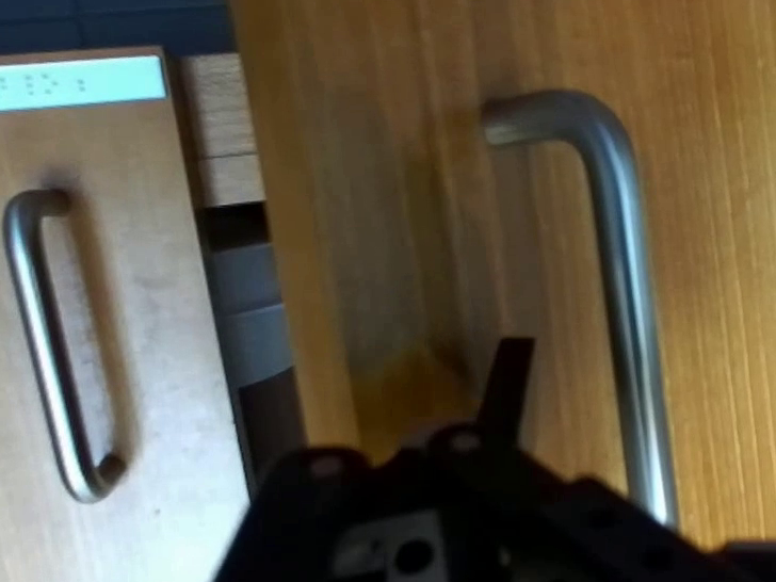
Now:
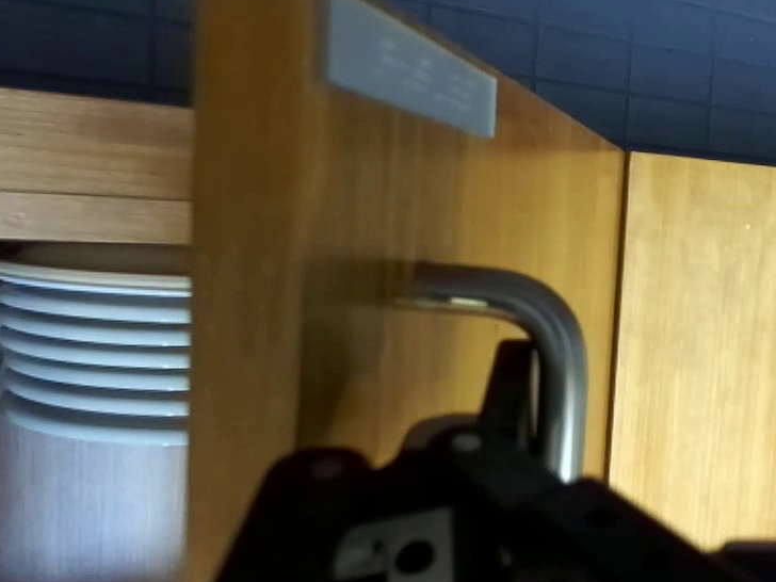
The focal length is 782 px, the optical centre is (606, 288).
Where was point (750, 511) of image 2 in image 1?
out of view
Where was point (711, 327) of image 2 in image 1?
out of view
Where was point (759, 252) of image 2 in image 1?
out of view
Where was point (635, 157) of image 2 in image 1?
out of view
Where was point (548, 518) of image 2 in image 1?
on the gripper
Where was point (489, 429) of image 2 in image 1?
on the gripper
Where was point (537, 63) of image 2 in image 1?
out of view
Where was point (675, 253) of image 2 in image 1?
out of view
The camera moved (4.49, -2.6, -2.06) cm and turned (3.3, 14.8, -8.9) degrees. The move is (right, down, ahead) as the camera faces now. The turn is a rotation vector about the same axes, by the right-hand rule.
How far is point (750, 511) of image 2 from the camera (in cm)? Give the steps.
Match in image 1: out of view, so can't triangulate
Estimated depth ≈ 46.7 cm
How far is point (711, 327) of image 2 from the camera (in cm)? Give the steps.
Match in image 1: out of view, so can't triangulate
Estimated depth ≈ 43.9 cm
